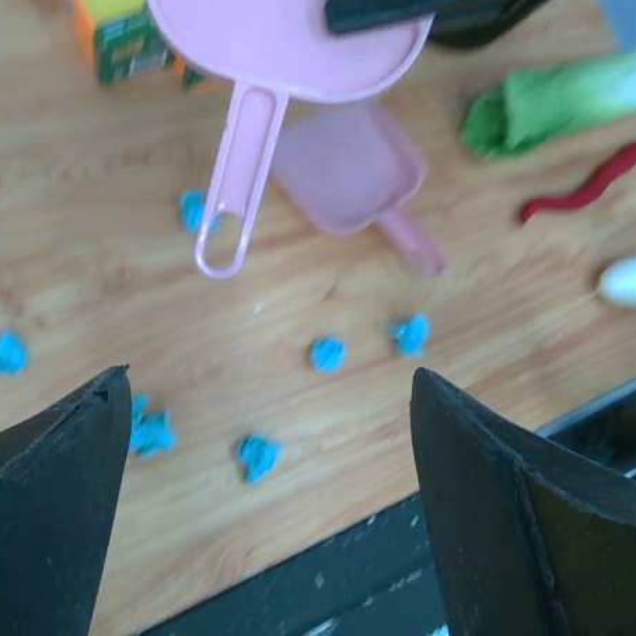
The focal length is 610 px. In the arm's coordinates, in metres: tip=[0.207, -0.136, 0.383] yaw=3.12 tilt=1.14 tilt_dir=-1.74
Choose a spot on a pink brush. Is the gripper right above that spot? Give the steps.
Pink brush: pixel (237, 11)
Where the gripper would land: (135, 421)
Offset right in the image ≈ 0.005 m
Offset up in the image ≈ 0.154 m
Image right, in the arm's axes = (cos(yaw), sin(yaw)) = (cos(3.12), sin(3.12)) = (-1.000, 0.022)
Image up, in the arm's axes = (-sin(yaw), cos(yaw)) = (-0.022, -1.000)
Move = offset right × image right + offset up × image up = 0.005 × (-1.000, 0.022) + 0.154 × (-0.022, -1.000) = (-0.008, -0.154) m
Goal = tip + move = (0.207, -0.136) + (-0.008, -0.154) = (0.199, -0.290) m
Distance to move = √((-0.008)² + (-0.154)²) = 0.154 m
Lined up (within 0.02 m)? 0.154 ≥ 0.02, so no
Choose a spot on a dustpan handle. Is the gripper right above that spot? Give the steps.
Dustpan handle: pixel (258, 104)
Where the gripper would land: (135, 421)
Offset right in the image ≈ 0.016 m
Offset up in the image ≈ 0.119 m
Image right, in the arm's axes = (cos(yaw), sin(yaw)) = (cos(3.12), sin(3.12)) = (-1.000, 0.022)
Image up, in the arm's axes = (-sin(yaw), cos(yaw)) = (-0.022, -1.000)
Move = offset right × image right + offset up × image up = 0.016 × (-1.000, 0.022) + 0.119 × (-0.022, -1.000) = (-0.019, -0.119) m
Goal = tip + move = (0.207, -0.136) + (-0.019, -0.119) = (0.188, -0.255) m
Distance to move = √((-0.019)² + (-0.119)²) = 0.121 m
Lined up (within 0.02 m)? 0.121 ≥ 0.02, so no
